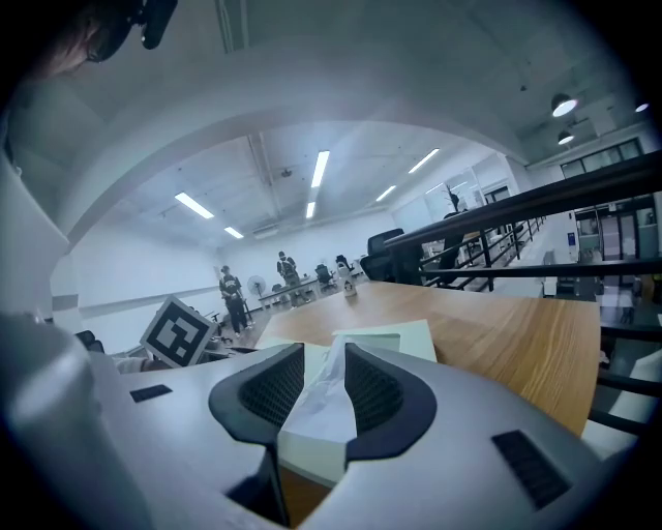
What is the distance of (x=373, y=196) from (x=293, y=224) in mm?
3239

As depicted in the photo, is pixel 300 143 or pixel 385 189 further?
pixel 385 189

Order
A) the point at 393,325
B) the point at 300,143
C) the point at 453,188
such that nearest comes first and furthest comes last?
1. the point at 393,325
2. the point at 300,143
3. the point at 453,188

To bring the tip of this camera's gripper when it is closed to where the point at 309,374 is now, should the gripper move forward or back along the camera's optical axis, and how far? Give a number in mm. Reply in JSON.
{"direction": "forward", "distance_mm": 225}

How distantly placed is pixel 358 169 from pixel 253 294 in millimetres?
5252

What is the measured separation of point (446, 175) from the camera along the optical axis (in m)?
3.824

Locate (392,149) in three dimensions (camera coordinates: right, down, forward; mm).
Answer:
(1750, -3186, 3503)

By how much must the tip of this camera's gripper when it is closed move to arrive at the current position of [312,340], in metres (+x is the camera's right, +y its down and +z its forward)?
(-0.047, 0.206, 0.414)

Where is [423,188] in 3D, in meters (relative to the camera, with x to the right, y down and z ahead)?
(3.359, -2.737, 4.688)

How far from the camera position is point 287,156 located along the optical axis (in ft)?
9.520

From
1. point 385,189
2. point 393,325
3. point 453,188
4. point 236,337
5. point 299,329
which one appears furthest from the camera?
point 385,189

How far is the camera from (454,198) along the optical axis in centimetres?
258.4

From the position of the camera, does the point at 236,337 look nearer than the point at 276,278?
Yes

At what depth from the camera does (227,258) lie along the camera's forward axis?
17.066ft

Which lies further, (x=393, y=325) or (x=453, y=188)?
(x=453, y=188)

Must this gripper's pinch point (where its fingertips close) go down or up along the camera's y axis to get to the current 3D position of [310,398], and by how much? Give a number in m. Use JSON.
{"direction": "down", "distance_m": 0.198}

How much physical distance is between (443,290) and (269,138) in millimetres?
3333

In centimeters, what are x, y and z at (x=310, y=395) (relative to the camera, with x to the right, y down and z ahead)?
(-3.4, 25.1, 25.1)

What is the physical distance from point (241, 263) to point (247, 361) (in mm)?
5994

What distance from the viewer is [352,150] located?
3263 mm

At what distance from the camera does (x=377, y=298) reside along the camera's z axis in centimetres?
74.2

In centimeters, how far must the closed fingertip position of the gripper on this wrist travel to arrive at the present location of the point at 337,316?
61.1

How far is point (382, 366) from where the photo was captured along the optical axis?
0.216ft

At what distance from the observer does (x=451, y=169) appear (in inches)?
140.77

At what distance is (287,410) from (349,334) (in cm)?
32.0

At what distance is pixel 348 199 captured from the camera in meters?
5.562

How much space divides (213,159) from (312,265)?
4.064 m
